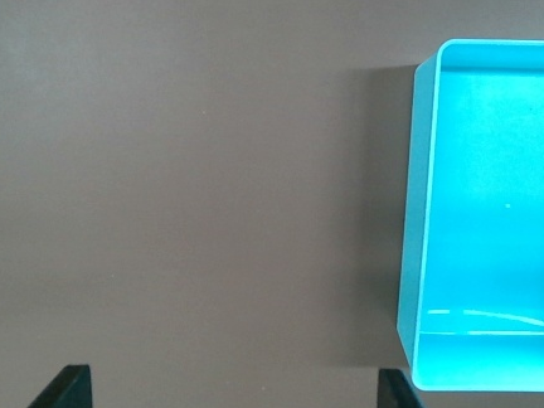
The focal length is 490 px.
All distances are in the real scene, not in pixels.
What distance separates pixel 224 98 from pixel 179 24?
0.290 ft

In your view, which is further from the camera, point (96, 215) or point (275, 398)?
point (275, 398)

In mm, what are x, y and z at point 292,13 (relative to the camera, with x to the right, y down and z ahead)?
(21, -196, 499)

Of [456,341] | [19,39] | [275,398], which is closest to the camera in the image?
[19,39]

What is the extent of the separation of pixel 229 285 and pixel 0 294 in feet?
0.867

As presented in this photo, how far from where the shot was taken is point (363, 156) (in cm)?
52.4

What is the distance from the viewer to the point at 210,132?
52.1cm

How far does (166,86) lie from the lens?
51.3 cm

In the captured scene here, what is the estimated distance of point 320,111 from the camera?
1.694ft

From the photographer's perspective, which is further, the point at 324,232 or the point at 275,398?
the point at 275,398

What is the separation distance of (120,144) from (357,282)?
30.2 centimetres

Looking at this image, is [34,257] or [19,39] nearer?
[19,39]

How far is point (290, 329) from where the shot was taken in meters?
0.560

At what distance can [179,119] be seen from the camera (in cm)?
51.9

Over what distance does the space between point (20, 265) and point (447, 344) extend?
48.6 cm

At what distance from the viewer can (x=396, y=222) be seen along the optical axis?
1.760ft

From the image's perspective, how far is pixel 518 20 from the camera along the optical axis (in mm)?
498

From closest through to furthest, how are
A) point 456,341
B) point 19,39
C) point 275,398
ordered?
1. point 19,39
2. point 456,341
3. point 275,398

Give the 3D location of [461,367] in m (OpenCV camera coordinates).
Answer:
(0.191, 0.165, 0.490)

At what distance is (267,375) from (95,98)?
1.203ft

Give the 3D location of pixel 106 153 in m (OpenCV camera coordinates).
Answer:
(-0.179, -0.055, 0.526)

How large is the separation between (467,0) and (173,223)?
38.8 cm

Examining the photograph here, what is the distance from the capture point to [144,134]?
0.522 m
